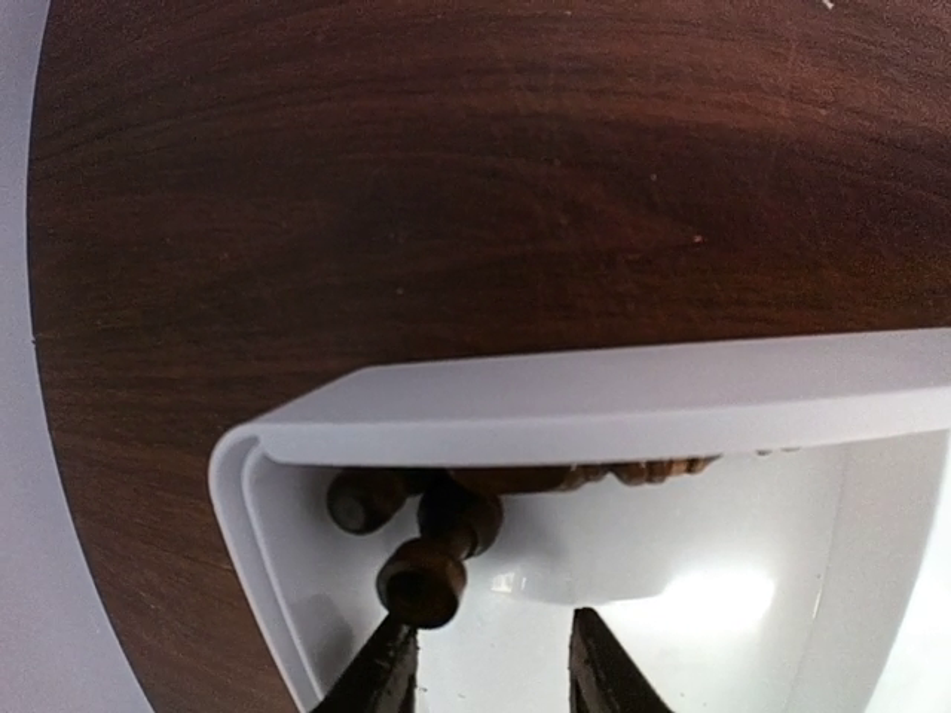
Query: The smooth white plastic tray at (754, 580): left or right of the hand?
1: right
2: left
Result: 1
